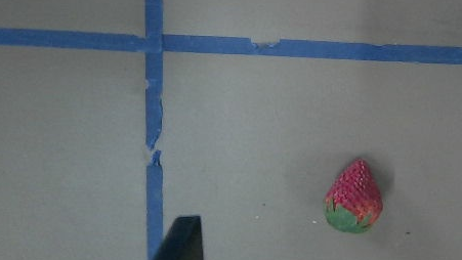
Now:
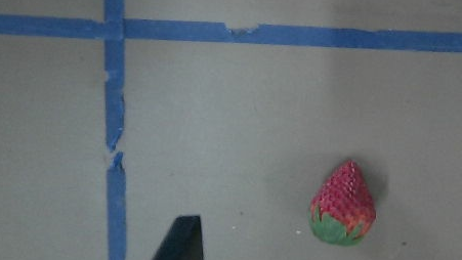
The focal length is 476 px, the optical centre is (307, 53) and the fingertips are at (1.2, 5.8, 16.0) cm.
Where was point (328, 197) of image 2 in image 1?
[341, 190]
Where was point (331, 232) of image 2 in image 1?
[343, 221]
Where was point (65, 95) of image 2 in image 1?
[110, 101]
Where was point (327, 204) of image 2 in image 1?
[340, 196]
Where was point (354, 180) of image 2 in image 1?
[364, 176]
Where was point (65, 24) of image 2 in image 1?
[110, 38]
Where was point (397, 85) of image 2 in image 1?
[402, 93]
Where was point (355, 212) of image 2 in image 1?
[364, 204]
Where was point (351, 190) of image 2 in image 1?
[361, 185]
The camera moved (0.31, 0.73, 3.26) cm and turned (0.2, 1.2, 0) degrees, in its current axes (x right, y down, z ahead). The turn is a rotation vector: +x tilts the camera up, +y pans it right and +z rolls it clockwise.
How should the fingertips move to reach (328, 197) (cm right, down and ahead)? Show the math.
Match in image 1: (341, 190)
Lens distortion: small
Without the rotation = (341, 190) rotated by (-0.2, -1.2, 0) degrees = (331, 192)
Parallax in y = 192 - 197 = -5 px, too small to triangulate
Depth ≈ 22.6 cm
Right of the camera = (x - centre x) × depth / focal length = (328 - 307) × 22.6 / 476 = 1.0 cm
Down from the camera = (y - centre y) × depth / focal length = (197 - 53) × 22.6 / 476 = 6.8 cm
Offset = (right, down, depth) - fingertips = (1.0, 6.8, 22.6) - (1.2, 5.8, 16.0) = (-0.2, 1.0, 6.6) cm
Between the fingers? no
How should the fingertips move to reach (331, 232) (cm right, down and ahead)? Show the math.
Match in image 1: (343, 221)
Lens distortion: small
Without the rotation = (343, 221) rotated by (-0.2, -1.2, 0) degrees = (333, 223)
Parallax in y = 223 - 232 = -9 px, too small to triangulate
Depth ≈ 22.0 cm
Right of the camera = (x - centre x) × depth / focal length = (331 - 307) × 22.0 / 476 = 1.1 cm
Down from the camera = (y - centre y) × depth / focal length = (232 - 53) × 22.0 / 476 = 8.3 cm
Offset = (right, down, depth) - fingertips = (1.1, 8.3, 22.0) - (1.2, 5.8, 16.0) = (-0.1, 2.5, 6.0) cm
Between the fingers? no
